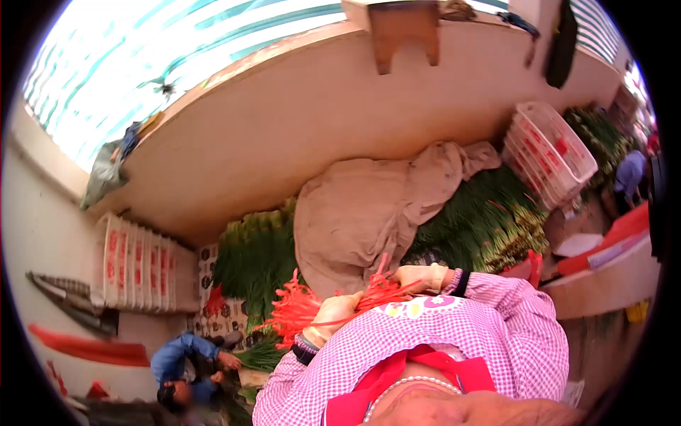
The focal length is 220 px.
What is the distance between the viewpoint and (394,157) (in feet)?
4.531

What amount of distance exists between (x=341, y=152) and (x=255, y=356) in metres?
1.344

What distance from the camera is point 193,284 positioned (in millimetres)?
1746

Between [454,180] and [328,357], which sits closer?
[328,357]

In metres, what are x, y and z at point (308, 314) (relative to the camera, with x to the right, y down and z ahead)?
(-0.062, 0.261, 0.489)

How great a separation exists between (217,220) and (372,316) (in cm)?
174.1

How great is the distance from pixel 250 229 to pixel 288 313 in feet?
3.853

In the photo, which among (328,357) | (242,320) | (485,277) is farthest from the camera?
(242,320)

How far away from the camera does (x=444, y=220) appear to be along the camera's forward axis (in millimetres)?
1268

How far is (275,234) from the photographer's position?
1.484 metres

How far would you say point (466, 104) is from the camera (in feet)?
3.890

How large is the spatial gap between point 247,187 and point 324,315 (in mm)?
1244

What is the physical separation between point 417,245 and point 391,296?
1.020 m

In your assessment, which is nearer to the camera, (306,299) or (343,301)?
(343,301)

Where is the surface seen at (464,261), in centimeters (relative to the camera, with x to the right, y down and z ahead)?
(81.0, 32.8, 114.5)

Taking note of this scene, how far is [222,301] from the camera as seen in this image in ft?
5.412

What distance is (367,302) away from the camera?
0.419m

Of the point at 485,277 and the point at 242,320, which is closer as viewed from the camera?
the point at 485,277

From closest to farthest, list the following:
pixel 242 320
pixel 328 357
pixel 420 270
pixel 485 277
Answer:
pixel 328 357 → pixel 485 277 → pixel 420 270 → pixel 242 320

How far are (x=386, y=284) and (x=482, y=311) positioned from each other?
23.3cm

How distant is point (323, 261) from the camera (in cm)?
128.8

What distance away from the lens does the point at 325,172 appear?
1377mm

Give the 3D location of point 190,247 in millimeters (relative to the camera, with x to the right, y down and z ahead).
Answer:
(-1385, 379, 1765)
